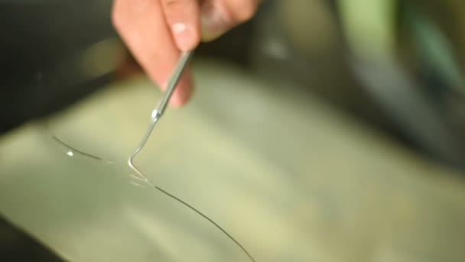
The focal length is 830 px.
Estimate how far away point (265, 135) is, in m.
0.521
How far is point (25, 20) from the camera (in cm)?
47.4
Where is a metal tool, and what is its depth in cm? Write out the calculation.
Location: (161, 109)
Edges: (135, 177), (189, 51)
Apparent span = sqrt((189 - 135)**2 + (177 - 51)**2) = 137 px
Real span ~ 6.6 cm
Depth = focal length * real span / apparent span = 830 * 6.6 / 137 = 40.0 cm
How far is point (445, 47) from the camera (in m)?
0.492
